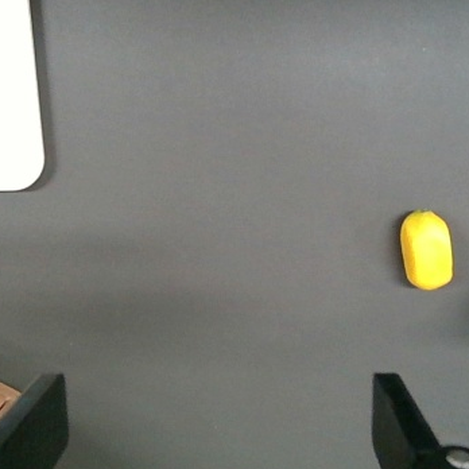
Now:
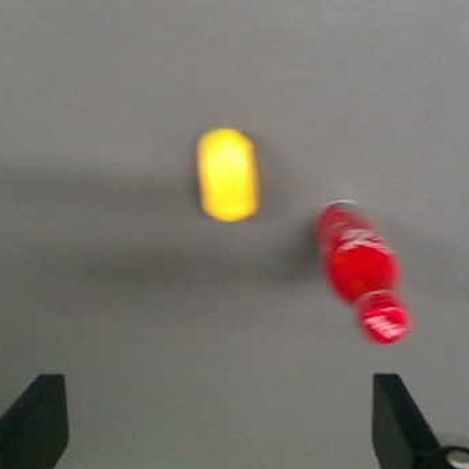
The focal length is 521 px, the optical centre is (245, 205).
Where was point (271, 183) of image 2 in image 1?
[456, 252]
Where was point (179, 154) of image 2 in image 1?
[378, 235]
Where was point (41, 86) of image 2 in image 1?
[261, 190]
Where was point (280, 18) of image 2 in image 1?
[459, 116]
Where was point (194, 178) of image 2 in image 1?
[391, 254]
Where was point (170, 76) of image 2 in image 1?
[369, 171]
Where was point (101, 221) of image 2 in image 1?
[311, 298]
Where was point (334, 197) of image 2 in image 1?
out of view
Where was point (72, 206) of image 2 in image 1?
[286, 288]
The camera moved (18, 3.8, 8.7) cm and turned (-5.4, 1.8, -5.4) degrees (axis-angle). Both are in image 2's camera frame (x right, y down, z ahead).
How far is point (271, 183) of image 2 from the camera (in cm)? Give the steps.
Same point in image 1: (456, 252)
Lens distortion: small
Without the rotation = (456, 252) rotated by (5.4, -1.8, 5.4) degrees = (433, 221)
Shift in x = 433 - 271 = 162 px
Pixels from centre = 433 - 245 = 188 px
Depth = (focal length * move right - pixels from centre * move ahead) / shift = (521 * 18 - 188 * 8.7) / 162 = (9378 - 1635.6) / 162 = 7742.4 / 162 = 47.8 cm
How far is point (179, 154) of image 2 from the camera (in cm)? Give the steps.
Same point in image 1: (378, 235)
Lens distortion: small
Without the rotation = (378, 235) rotated by (5.4, -1.8, 5.4) degrees = (359, 197)
Shift in x = 359 - 179 = 180 px
Pixels from centre = 359 - 245 = 114 px
Depth = (focal length * move right - pixels from centre * move ahead) / shift = (521 * 18 - 114 * 8.7) / 180 = (9378 - 991.8) / 180 = 8386.2 / 180 = 46.6 cm
